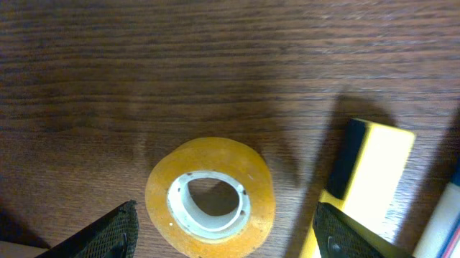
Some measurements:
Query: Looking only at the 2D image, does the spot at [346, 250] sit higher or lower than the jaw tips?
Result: lower
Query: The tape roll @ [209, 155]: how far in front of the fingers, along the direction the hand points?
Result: around 0.4 inches
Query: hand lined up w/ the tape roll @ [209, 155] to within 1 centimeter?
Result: no
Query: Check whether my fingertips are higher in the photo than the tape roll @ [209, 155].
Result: no
